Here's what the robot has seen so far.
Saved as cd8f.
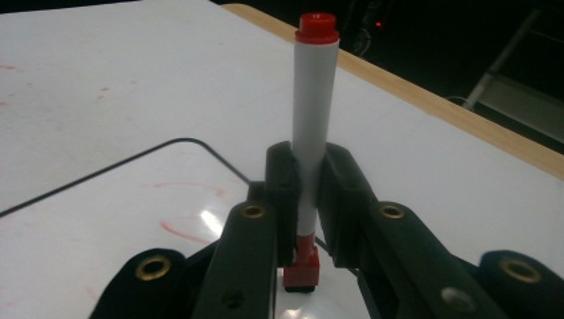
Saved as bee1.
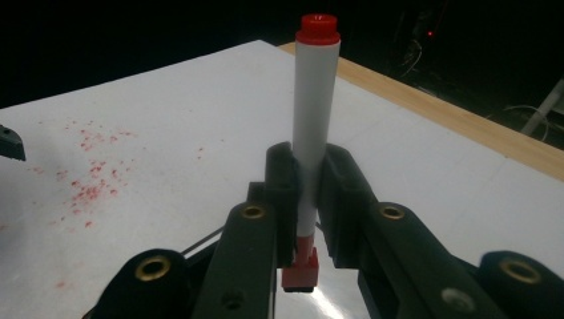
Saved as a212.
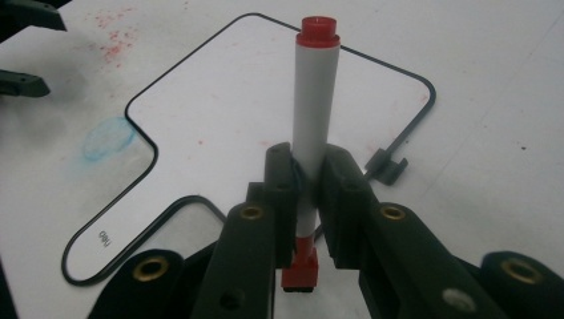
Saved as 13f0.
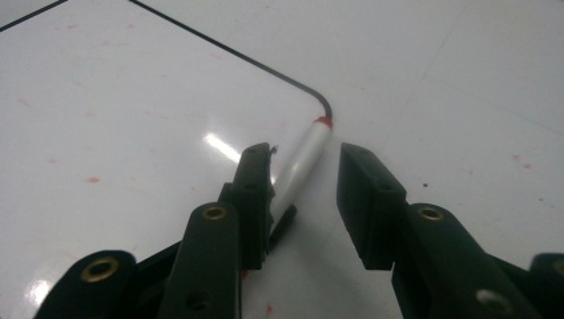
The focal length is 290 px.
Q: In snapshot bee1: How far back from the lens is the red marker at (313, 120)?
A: That's 3.3 inches.
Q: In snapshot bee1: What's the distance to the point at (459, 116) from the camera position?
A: Around 15.0 inches.
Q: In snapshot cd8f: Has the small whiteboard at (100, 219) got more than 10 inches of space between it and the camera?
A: no
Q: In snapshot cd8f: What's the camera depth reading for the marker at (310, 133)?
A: I'd say 3.4 inches.
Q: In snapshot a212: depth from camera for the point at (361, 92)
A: The depth is 8.1 inches.
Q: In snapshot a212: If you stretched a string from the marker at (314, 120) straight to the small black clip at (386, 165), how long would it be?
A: I'd say 4.0 inches.
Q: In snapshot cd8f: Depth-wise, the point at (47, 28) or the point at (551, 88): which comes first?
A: Should be the point at (47, 28).
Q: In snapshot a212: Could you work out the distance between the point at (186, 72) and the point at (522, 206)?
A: About 10.2 inches, straight-line.
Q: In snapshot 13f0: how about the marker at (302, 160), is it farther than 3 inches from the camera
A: yes
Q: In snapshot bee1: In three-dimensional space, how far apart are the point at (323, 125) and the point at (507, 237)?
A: Roughly 8.6 inches.
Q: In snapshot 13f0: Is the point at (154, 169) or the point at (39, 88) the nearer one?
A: It looks like the point at (154, 169) is nearer.
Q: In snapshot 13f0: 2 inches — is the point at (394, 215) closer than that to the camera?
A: no
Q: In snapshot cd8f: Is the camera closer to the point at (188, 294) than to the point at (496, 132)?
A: yes
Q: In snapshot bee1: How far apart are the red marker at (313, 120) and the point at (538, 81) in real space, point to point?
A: Looks like 63.5 inches.
